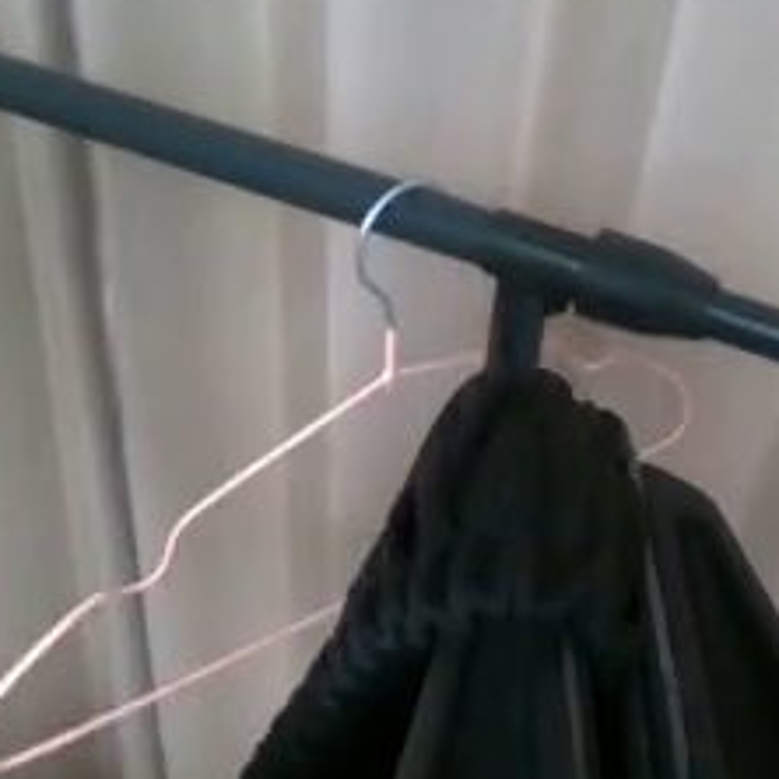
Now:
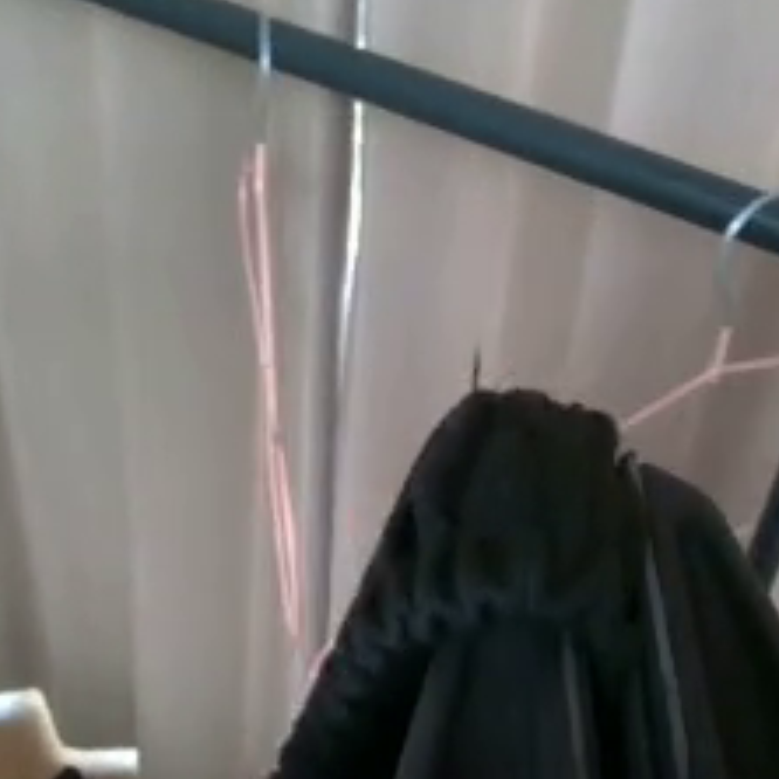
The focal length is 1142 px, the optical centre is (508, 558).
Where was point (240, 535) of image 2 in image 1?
[48, 563]
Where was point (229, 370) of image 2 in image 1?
[8, 393]
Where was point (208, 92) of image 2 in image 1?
out of view
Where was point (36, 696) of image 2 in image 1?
out of view
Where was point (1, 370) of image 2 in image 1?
out of view
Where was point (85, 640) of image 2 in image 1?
out of view
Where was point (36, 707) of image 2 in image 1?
out of view
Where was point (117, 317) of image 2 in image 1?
out of view
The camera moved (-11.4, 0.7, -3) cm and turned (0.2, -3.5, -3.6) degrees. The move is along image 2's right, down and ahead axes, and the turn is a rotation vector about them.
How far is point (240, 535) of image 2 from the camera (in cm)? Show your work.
Same point in image 1: (48, 563)
Lens distortion: small
With the camera's turn undone = (48, 563) rotated by (-0.2, 3.5, 3.6) degrees = (128, 541)
Shift in x = 128 − 240 = -112 px
Pixels from centre = 128 − 508 = -380 px
Depth = (focal length × move right − pixels from centre × move ahead) / shift = (1142 × (-11.4) − (-380) × (-3)) / (-112) = (-13018.8 − 1140) / (-112) = -14158.8 / (-112) = 126.4 cm
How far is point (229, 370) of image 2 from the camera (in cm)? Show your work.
Same point in image 1: (8, 393)
Lens distortion: small
With the camera's turn undone = (8, 393) rotated by (-0.2, 3.5, 3.6) degrees = (100, 373)
Shift in x = 100 − 229 = -129 px
Pixels from centre = 100 − 508 = -408 px
Depth = (focal length × move right − pixels from centre × move ahead) / shift = (1142 × (-11.4) − (-408) × (-3)) / (-129) = (-13018.8 − 1224) / (-129) = -14242.8 / (-129) = 110.4 cm
